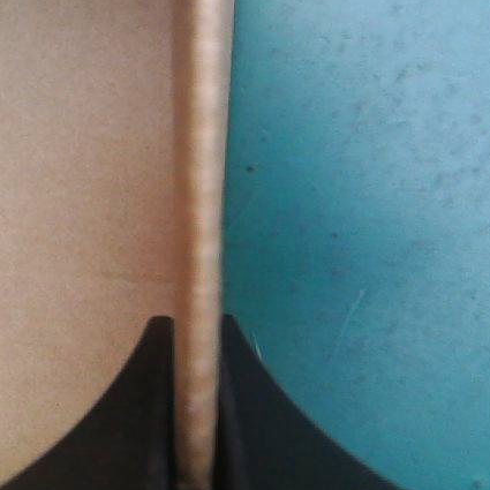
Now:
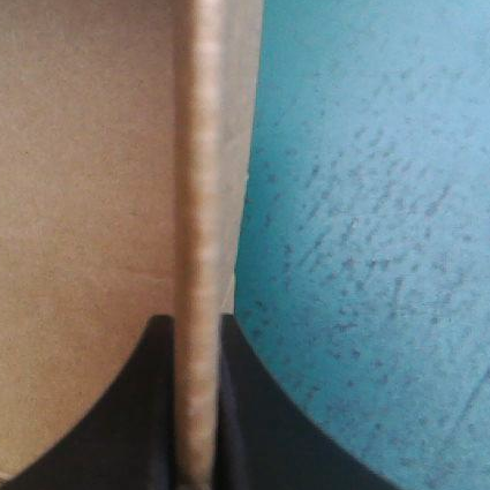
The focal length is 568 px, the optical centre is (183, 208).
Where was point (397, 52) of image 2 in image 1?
out of view
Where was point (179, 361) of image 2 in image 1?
on the gripper
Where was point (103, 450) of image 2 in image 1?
on the gripper
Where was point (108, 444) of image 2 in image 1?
on the gripper
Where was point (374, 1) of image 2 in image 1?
out of view
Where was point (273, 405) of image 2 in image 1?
on the gripper
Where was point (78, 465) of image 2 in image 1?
on the gripper
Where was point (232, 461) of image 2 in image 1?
on the gripper
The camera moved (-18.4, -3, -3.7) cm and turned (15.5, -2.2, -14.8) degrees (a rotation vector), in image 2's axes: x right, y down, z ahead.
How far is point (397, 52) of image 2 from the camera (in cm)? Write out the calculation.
Match in image 1: out of view, so can't triangulate
Depth ≈ 25.3 cm
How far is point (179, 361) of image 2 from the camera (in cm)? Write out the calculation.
Match in image 1: it moves with the camera, so can't triangulate
Depth ≈ 9.8 cm
